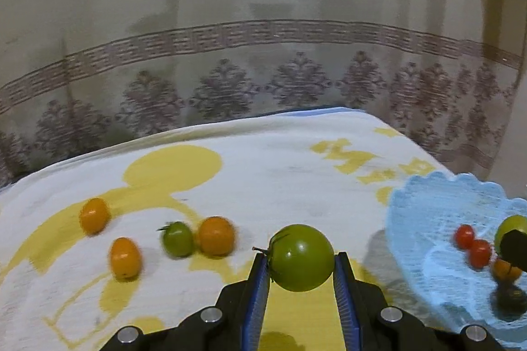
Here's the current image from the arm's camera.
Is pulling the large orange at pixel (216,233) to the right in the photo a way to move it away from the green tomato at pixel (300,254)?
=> no
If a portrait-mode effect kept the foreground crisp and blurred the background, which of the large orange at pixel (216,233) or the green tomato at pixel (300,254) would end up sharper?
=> the green tomato
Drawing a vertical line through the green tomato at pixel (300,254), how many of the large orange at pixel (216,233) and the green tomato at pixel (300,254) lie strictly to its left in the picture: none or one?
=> one
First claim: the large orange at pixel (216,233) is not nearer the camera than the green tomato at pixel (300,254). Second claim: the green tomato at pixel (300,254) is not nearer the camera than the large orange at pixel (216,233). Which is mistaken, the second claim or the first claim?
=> the second claim
